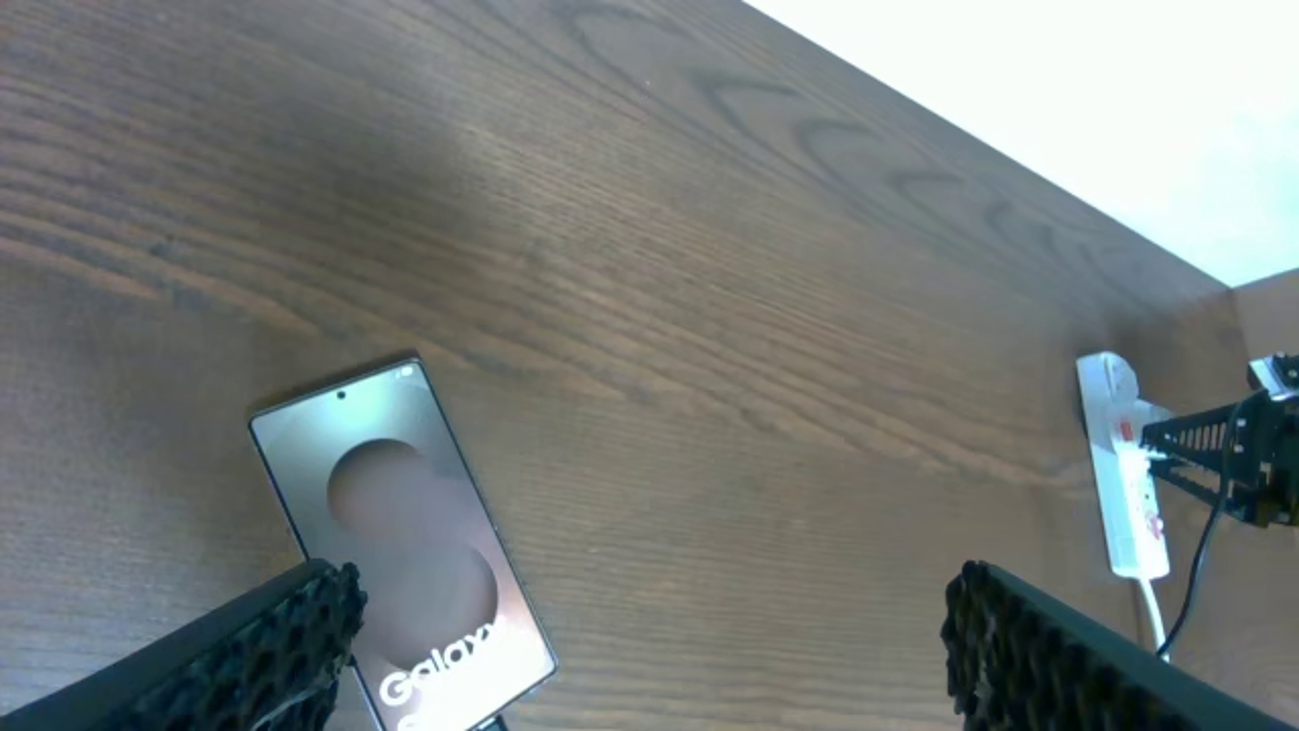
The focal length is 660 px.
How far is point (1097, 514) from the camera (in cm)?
59.3
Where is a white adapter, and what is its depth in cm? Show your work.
Location: (1117, 413)
Endpoints: (1117, 356), (1154, 578)
Apparent span = √((1154 - 1117)² + (578 - 356)²) = 225 px
Physical span ≈ 20.3 cm
Distance from the camera = focal length × physical span / apparent span = 660 × 20.3 / 225 = 59.5 cm
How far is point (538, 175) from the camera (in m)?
0.384
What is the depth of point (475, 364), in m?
0.335
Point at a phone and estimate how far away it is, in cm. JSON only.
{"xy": [372, 480], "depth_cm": 28.8}
